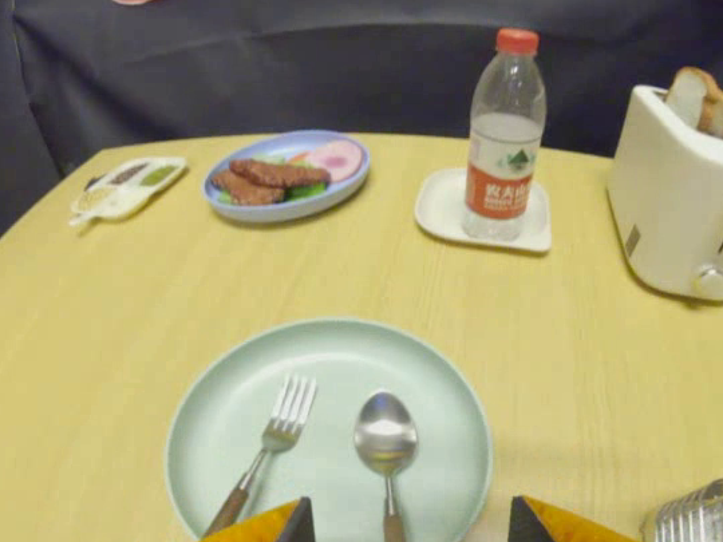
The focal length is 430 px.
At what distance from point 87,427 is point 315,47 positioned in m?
0.699

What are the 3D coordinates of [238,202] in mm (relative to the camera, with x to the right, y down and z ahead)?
(-138, -89, 465)

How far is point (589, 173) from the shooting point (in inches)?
19.73

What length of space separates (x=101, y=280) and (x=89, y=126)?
0.672 meters

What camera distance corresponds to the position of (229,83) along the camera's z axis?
2.347 feet

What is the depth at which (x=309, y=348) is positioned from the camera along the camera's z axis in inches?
12.30

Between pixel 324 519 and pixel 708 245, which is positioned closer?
pixel 324 519

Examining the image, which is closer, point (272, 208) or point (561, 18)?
point (272, 208)

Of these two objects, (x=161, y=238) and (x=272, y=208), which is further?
(x=161, y=238)

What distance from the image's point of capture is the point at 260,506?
0.736 feet

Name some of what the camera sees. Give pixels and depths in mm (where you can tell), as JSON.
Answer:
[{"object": "spoon", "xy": [388, 494], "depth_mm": 221}, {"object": "water bottle", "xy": [504, 137]}, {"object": "white toaster", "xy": [696, 201], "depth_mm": 257}, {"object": "small white dish", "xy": [127, 186], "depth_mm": 571}, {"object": "pale green plate", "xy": [241, 414], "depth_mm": 280}]

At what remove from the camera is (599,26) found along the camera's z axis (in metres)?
0.490

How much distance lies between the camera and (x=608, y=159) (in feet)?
1.732

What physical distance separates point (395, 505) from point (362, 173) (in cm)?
39.6

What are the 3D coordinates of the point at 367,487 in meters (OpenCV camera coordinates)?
(0.000, 0.150, 0.231)

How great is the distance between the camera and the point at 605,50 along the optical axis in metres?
0.514

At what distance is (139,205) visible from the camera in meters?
0.534

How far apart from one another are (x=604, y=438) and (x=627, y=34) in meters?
0.671
